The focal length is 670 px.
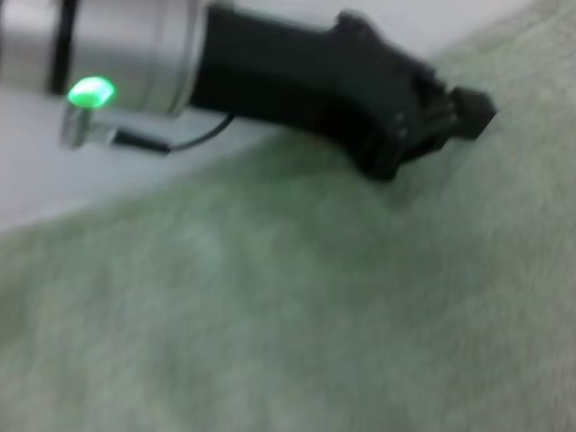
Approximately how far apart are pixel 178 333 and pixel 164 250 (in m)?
0.041

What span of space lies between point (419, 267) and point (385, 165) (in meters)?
0.049

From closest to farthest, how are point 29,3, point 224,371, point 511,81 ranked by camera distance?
point 29,3
point 224,371
point 511,81

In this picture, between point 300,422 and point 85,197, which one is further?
point 85,197

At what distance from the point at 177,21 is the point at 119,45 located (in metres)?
0.023

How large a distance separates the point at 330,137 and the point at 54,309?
0.461 feet

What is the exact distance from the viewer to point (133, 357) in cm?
27.8

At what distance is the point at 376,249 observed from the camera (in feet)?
0.983

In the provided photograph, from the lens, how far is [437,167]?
1.047ft

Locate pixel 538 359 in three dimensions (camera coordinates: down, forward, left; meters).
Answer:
(0.057, 0.272, -0.100)

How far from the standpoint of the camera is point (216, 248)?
30.3 centimetres

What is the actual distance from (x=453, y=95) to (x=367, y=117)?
2.31 inches

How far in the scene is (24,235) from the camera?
309 millimetres

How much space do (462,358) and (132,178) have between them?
6.78 inches

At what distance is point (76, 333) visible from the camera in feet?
0.933

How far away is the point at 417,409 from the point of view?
0.864 feet

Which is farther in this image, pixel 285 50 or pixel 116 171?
pixel 116 171

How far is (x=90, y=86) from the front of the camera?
24.5cm

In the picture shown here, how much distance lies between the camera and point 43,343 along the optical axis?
28.2 cm

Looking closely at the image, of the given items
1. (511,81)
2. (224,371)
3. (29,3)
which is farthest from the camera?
(511,81)

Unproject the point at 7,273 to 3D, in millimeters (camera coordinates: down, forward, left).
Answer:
(26, 299, 125)

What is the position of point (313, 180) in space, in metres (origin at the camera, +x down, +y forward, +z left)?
(-0.017, 0.318, -0.012)
